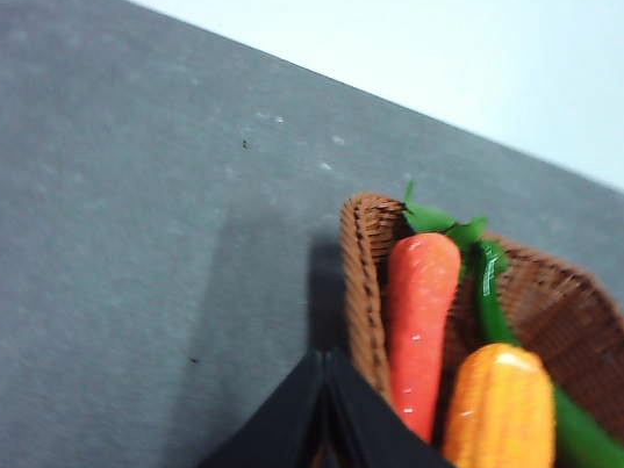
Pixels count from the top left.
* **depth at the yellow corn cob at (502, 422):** 0.224 m
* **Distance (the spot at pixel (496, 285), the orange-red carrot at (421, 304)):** 0.108 m
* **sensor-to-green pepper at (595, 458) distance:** 0.256 m
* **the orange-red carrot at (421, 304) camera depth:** 0.276 m
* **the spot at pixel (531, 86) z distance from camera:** 0.732 m
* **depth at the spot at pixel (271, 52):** 0.701 m
